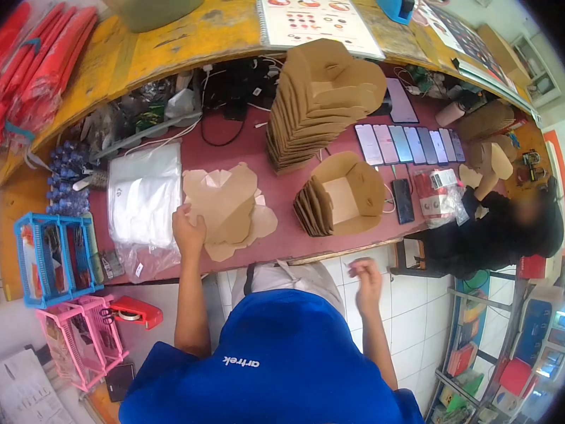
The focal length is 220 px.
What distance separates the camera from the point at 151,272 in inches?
24.87

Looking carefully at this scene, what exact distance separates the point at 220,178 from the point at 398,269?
1314 mm

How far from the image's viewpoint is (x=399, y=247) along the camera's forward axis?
128.8cm

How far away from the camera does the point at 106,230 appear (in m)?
0.623

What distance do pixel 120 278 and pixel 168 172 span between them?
0.431 metres

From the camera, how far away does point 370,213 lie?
379 mm

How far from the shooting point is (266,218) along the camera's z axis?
66.6 cm

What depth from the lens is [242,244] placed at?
663 millimetres

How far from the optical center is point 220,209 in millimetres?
653

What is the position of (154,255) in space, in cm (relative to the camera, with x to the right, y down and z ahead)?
(-43.3, 14.4, 63.6)

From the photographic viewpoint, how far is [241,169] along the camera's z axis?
66.8 centimetres

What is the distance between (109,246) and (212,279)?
2.438 ft

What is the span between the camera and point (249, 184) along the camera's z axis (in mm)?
667

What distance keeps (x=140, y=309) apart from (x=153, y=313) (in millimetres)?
61

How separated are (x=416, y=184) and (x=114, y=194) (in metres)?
1.113

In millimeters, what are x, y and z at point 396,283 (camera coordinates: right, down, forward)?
(900, 545, 1462)

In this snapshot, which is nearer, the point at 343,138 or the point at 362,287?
the point at 362,287

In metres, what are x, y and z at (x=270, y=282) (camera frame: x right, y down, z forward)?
(-0.026, 0.158, 0.469)

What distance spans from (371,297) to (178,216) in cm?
48.0
